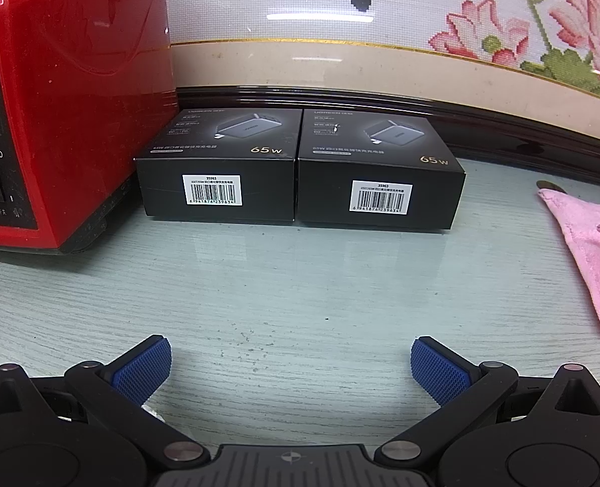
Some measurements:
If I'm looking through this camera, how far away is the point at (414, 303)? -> Around 18.6cm.
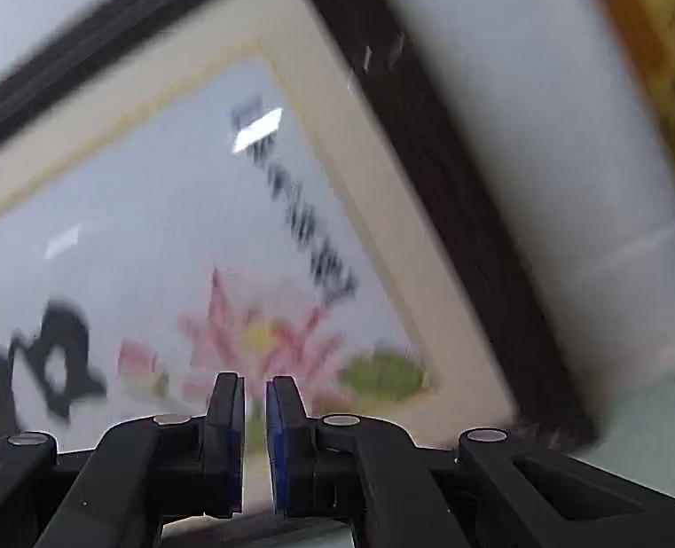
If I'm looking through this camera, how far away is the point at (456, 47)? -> Around 43.3cm.
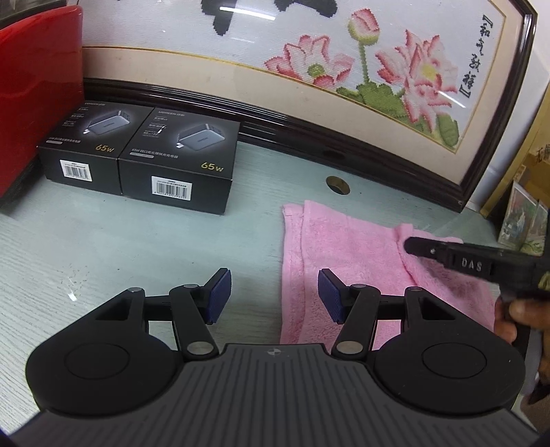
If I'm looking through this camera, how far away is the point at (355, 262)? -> Around 23.9cm.
